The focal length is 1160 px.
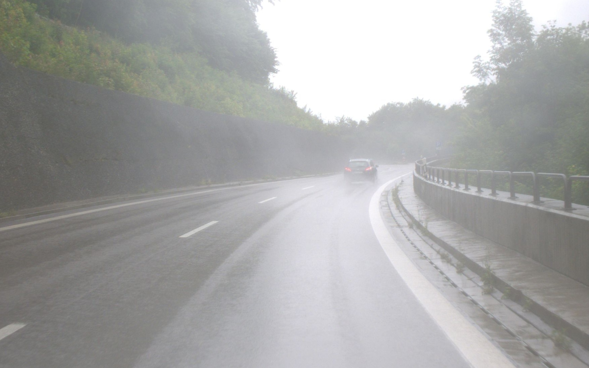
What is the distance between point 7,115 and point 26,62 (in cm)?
534

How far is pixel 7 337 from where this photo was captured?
9.86 meters

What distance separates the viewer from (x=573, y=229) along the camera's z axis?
13231 millimetres

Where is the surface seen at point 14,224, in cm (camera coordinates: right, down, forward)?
(-629, 89, 2597)

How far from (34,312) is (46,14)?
5437cm

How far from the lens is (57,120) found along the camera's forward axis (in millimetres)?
37094

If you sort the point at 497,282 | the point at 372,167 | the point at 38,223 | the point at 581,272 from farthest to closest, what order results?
the point at 372,167, the point at 38,223, the point at 497,282, the point at 581,272

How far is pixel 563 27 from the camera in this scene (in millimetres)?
51024

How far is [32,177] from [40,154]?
5.95 ft

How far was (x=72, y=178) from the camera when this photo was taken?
36.6m

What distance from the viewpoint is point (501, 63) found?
52482 mm

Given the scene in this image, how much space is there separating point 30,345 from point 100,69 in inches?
1546

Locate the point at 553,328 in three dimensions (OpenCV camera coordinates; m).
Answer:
(2.33, 1.29, 10.42)

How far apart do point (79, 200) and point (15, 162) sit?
3.28 m

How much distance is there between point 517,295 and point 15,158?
21394 millimetres

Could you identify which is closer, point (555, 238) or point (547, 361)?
point (547, 361)

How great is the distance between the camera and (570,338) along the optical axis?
9.47m

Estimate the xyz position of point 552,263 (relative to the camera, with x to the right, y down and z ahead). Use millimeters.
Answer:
(3190, 973, 14322)

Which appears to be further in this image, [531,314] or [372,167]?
[372,167]

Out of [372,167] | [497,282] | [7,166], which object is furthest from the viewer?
[372,167]

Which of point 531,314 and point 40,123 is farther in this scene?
point 40,123

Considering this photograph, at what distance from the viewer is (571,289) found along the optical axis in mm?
12257

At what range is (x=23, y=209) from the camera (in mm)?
28044
